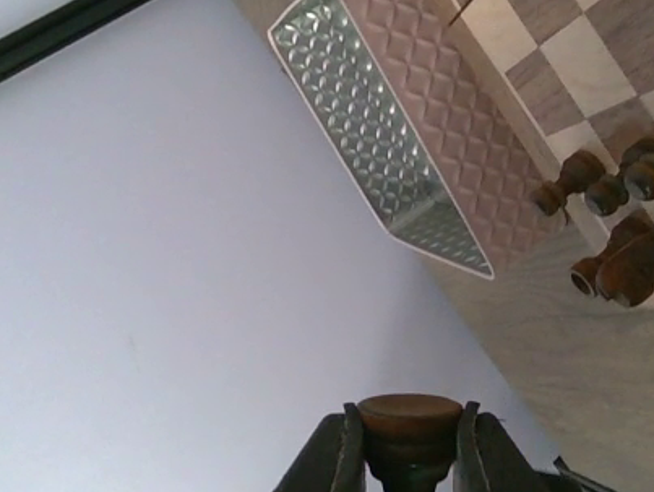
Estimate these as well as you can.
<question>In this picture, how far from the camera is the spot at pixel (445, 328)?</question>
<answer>approximately 717mm</answer>
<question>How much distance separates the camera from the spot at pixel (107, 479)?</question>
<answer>approximately 690mm</answer>
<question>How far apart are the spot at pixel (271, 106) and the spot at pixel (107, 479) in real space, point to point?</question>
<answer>approximately 440mm</answer>
